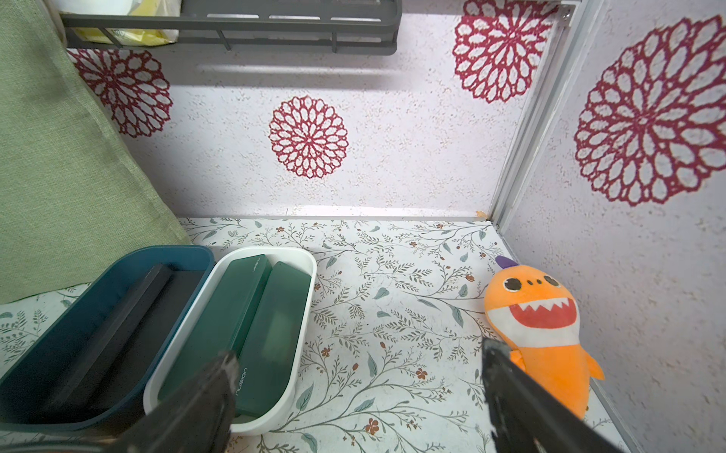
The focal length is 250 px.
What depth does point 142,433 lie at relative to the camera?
0.203 ft

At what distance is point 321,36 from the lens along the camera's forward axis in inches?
15.14

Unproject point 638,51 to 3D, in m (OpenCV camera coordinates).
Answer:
(0.380, -0.217, 0.345)

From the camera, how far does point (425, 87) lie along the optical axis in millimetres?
501

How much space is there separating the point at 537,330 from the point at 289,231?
18.81 inches

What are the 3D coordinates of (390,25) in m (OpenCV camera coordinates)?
(0.041, -0.246, 0.339)

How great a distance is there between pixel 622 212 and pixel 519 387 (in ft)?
1.46

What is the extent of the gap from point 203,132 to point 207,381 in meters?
0.59

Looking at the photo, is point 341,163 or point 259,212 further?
point 259,212

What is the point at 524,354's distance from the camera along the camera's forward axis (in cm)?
33.4

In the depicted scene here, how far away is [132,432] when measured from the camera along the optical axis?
0.06 meters

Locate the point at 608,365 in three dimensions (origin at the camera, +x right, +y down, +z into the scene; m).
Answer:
(0.374, 0.202, 0.381)

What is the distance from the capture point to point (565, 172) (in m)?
0.46

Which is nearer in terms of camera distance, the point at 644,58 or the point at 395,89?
the point at 644,58

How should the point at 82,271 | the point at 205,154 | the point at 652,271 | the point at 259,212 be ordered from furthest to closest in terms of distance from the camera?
1. the point at 259,212
2. the point at 205,154
3. the point at 82,271
4. the point at 652,271

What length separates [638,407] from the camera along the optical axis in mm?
341

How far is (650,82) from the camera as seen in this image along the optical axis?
1.081 ft

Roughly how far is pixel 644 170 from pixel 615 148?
0.05 metres

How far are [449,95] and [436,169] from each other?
151 millimetres

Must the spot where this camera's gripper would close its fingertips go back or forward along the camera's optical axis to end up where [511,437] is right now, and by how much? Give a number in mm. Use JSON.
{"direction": "back", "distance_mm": 18}

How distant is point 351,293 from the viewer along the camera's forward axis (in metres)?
0.45

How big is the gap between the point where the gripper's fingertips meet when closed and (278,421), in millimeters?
282

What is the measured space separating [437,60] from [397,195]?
28.0 centimetres

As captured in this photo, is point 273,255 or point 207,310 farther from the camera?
point 273,255

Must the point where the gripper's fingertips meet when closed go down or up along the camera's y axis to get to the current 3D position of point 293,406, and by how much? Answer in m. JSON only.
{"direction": "down", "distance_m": 0.170}

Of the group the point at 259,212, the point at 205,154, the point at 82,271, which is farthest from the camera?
the point at 259,212

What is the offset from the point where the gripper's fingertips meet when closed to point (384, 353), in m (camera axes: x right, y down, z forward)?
(0.036, 0.132, 0.282)
